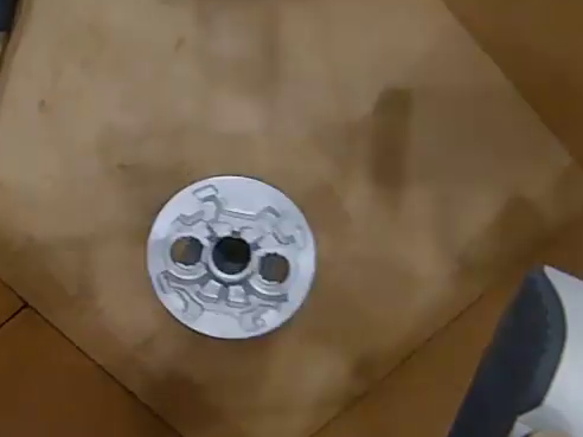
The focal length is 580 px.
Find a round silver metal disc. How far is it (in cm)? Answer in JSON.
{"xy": [231, 257], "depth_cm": 25.1}
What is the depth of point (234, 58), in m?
0.234
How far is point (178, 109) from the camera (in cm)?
24.2
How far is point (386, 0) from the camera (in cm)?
22.2
